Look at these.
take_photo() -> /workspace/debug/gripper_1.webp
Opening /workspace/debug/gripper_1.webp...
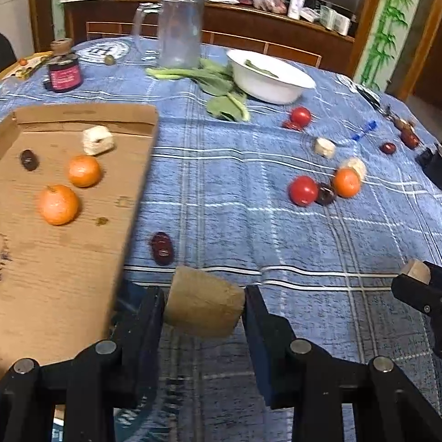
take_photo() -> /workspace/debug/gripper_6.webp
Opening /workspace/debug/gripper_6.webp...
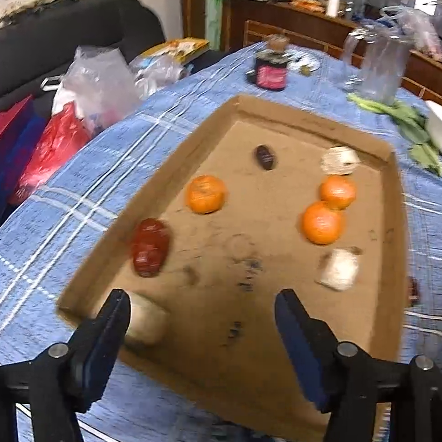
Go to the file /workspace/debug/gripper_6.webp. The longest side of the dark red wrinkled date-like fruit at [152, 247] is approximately 0.041 m.
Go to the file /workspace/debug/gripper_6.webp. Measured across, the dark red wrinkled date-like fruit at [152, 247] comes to 0.026 m.
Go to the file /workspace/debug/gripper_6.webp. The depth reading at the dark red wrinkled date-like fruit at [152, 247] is 0.189 m.
